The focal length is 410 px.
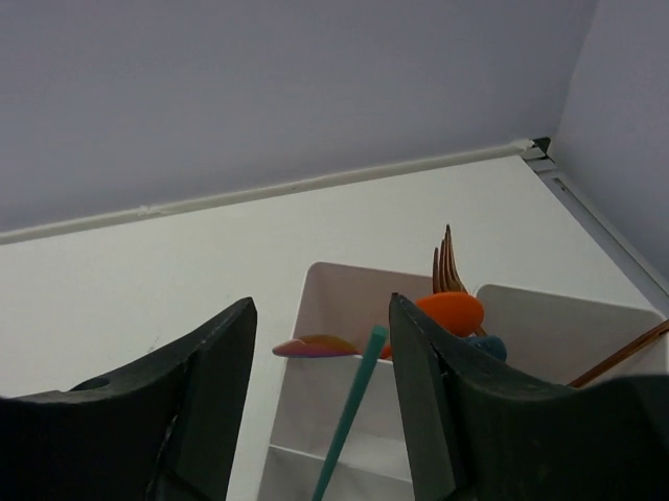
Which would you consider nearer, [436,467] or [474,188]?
[436,467]

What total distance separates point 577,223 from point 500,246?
0.095 m

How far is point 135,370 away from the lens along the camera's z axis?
8.4 cm

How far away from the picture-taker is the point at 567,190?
515 millimetres

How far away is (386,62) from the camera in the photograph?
0.469 meters

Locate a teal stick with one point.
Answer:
(350, 419)

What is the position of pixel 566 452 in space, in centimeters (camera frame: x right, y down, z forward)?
(2.4, 2.0, 4.2)

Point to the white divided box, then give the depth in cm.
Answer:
(315,419), 23.2 cm

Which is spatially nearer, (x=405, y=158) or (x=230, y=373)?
(x=230, y=373)

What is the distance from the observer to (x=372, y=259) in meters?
0.434

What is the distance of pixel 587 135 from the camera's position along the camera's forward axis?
50.6 cm

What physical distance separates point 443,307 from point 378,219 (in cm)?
28.3

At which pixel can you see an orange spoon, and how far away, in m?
(452, 311), 0.202 m

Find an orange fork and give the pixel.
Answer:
[448,264]

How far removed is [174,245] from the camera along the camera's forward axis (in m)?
0.474

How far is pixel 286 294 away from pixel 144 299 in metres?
0.148

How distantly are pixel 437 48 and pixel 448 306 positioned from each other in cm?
37.6

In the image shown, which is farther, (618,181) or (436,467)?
(618,181)

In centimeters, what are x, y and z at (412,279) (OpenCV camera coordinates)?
(4.3, 1.4, 23.2)

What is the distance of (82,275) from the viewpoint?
0.454 metres

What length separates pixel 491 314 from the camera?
0.229 m
